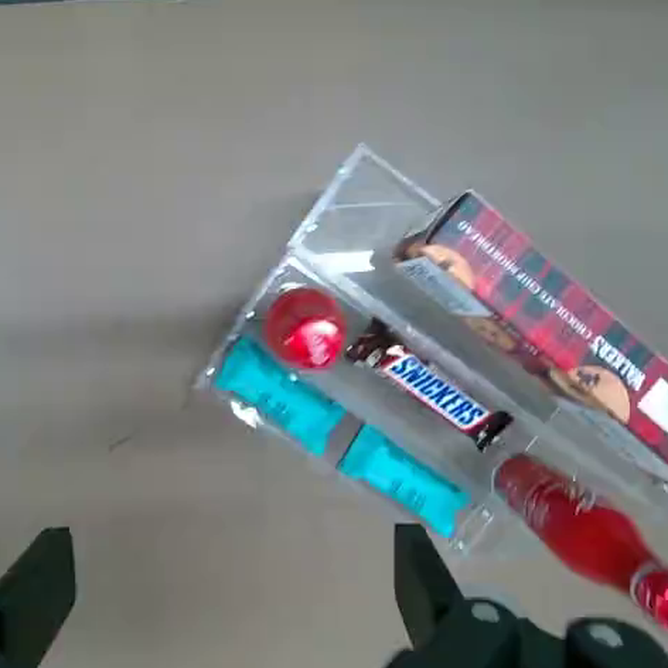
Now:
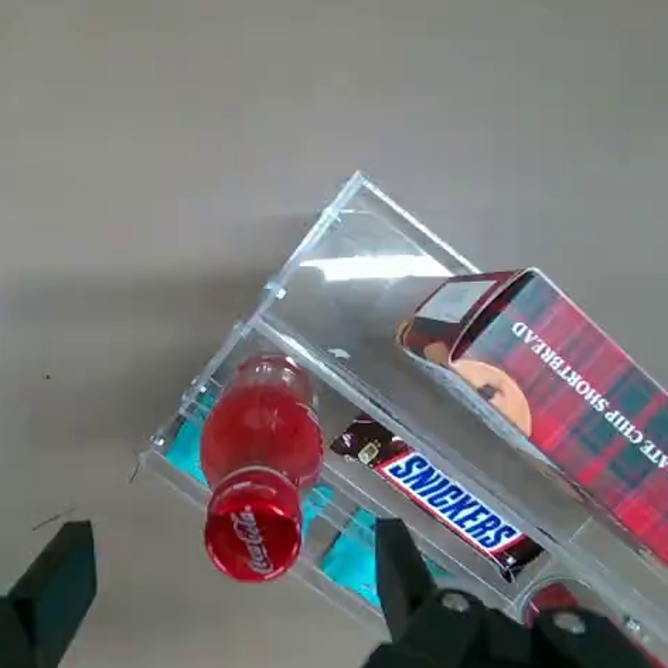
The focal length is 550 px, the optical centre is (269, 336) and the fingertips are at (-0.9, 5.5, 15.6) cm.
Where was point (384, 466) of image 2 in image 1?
[385, 366]
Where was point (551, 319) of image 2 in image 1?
[481, 219]
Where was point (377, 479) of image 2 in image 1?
[380, 381]
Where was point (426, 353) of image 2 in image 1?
[409, 252]
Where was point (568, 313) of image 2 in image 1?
[491, 215]
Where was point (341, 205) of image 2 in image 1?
[350, 168]
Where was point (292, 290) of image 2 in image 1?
[321, 226]
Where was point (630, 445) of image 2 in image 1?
[533, 293]
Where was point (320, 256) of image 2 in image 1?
[338, 204]
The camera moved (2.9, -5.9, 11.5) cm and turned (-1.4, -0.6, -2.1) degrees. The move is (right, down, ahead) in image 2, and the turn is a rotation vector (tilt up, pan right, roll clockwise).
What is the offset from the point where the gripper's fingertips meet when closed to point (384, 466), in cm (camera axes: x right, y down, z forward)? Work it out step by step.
In image 1: (385, 366)
Lens distortion: small
Without the rotation = (385, 366) rotated by (1.4, 0.6, 2.1) degrees = (390, 357)
Parallax in y = 357 − 466 = -109 px
Pixels from centre = 357 − 336 = 21 px
Depth = (focal length × move down − pixels from centre × move ahead) ÷ parallax = (550 × (-5.9) − 21 × 11.5) ÷ (-109) = (-3245 − 241.5) ÷ (-109) = -3486.5 ÷ (-109) = 32.0 cm
Right of the camera = (x − centre x) × depth ÷ focal length = (384 − 269) × 32.0 ÷ 550 = 6.7 cm
Down from the camera = (y − centre y) × depth ÷ focal length = (466 − 336) × 32.0 ÷ 550 = 7.6 cm
From the fingertips = (right, down, depth) − fingertips = (6.7, 7.6, 32.0) − (-0.9, 5.5, 15.6) = (7.6, 2.1, 16.4) cm
Between the fingers? no
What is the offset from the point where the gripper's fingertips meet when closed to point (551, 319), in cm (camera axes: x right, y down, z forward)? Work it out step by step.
In image 1: (481, 219)
Lens distortion: small
Without the rotation = (481, 219) rotated by (1.4, 0.6, 2.1) degrees = (493, 212)
Parallax in y = 212 − 319 = -107 px
Pixels from centre = 212 − 336 = -124 px
Depth = (focal length × move down − pixels from centre × move ahead) ÷ parallax = (550 × (-5.9) − (-124) × 11.5) ÷ (-107) = (-3245 − (-1426)) ÷ (-107) = -1819 ÷ (-107) = 17.0 cm
Right of the camera = (x − centre x) × depth ÷ focal length = (551 − 269) × 17.0 ÷ 550 = 8.7 cm
Down from the camera = (y − centre y) × depth ÷ focal length = (319 − 336) × 17.0 ÷ 550 = -0.5 cm
From the fingertips = (right, down, depth) − fingertips = (8.7, -0.5, 17.0) − (-0.9, 5.5, 15.6) = (9.6, -6.0, 1.4) cm
Between the fingers? no
